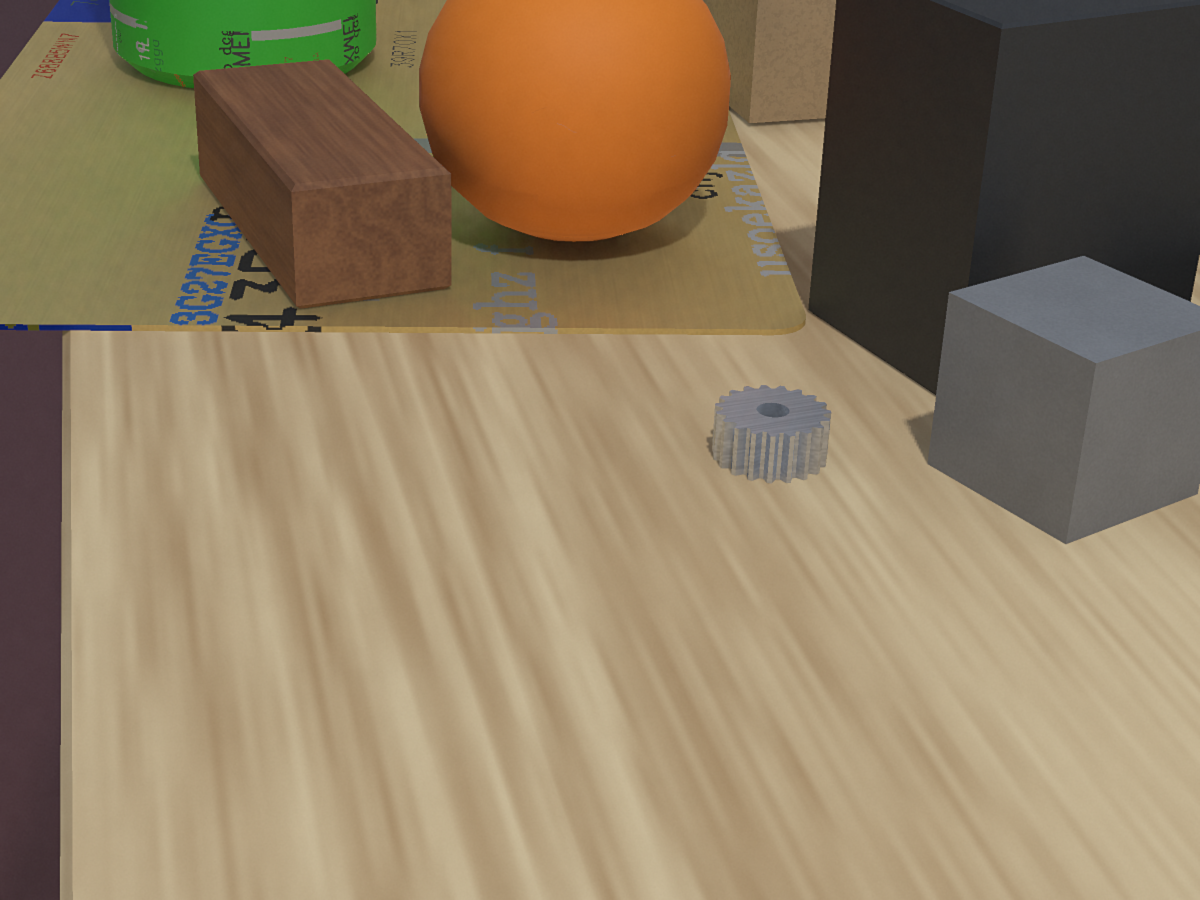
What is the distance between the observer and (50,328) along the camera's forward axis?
45.4 cm

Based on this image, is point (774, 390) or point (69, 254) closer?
point (774, 390)

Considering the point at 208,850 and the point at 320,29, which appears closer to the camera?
the point at 208,850

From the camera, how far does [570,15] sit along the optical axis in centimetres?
46.6

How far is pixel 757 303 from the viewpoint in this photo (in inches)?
18.86

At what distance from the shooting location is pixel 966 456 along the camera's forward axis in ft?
1.31

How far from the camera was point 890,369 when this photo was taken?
1.479 feet

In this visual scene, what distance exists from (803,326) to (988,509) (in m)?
0.09

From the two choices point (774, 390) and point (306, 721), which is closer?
point (306, 721)

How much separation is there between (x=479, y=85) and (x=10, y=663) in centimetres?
132.5

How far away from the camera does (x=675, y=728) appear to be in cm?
32.2

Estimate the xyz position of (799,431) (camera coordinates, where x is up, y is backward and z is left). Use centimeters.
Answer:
(0.4, -39.6, -4.1)

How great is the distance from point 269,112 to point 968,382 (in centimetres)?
20.6

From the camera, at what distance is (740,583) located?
363 mm

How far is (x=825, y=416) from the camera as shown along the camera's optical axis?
0.40 metres

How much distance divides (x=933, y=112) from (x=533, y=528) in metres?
0.13

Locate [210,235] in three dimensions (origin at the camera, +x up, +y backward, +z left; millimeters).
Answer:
(57, -507, 103)

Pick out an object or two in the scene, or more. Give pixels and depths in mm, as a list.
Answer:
- cube [1070, 396]: 370 mm
- block [323, 183]: 454 mm
